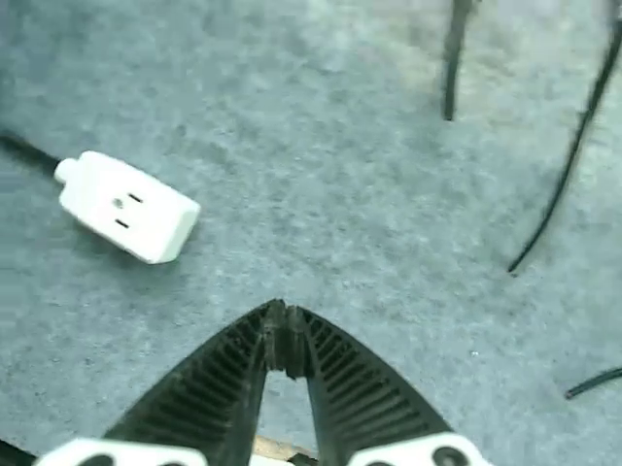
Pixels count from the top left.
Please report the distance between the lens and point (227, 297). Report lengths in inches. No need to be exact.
8 inches
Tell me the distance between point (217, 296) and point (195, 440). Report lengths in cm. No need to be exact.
13 centimetres
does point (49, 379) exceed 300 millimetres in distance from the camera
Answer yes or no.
no
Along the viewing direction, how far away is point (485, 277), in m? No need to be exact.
0.21 metres
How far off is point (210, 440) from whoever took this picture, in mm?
80 millimetres
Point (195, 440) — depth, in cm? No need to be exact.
8 centimetres
